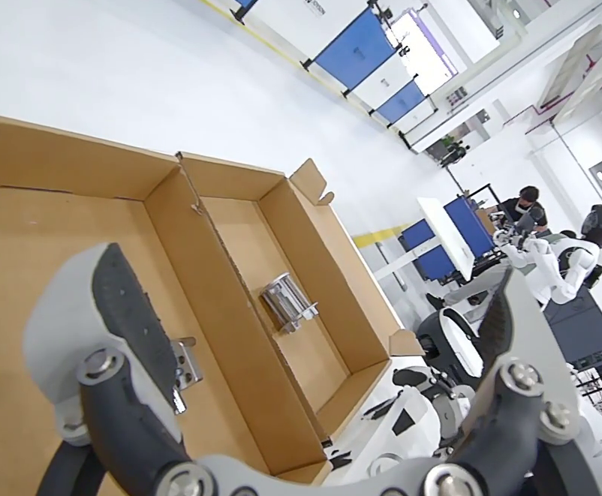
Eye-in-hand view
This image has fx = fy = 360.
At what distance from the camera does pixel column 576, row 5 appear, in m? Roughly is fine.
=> ~4.64 m
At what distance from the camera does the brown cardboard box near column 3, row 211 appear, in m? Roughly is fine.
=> ~0.27 m
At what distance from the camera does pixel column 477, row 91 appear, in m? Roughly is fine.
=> ~5.69 m
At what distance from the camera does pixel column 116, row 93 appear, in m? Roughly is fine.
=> ~1.52 m
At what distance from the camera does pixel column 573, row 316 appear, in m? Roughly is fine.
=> ~4.17 m
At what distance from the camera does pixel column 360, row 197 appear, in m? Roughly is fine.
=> ~3.34 m
